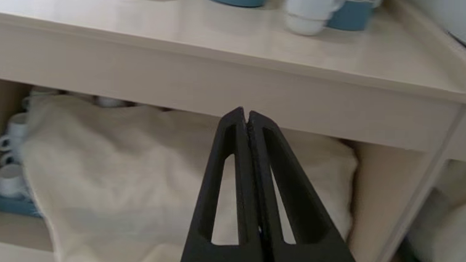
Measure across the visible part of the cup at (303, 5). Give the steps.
Physical size ≈ 7.5 cm
Endpoints: (285, 0), (332, 14)
Size in pixels = √((332 − 285)² + (14 − 0)²) = 49 px
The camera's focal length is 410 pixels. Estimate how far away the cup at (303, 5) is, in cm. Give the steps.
Depth = focal length × physical size ÷ size in pixels = 410 × 7.5 ÷ 49 = 62.8 cm
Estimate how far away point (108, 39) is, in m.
0.548
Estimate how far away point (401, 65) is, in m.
0.589
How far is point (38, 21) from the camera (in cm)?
54.6
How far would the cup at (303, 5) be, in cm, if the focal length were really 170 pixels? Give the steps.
Depth = focal length × physical size ÷ size in pixels = 170 × 7.5 ÷ 49 = 26.0 cm
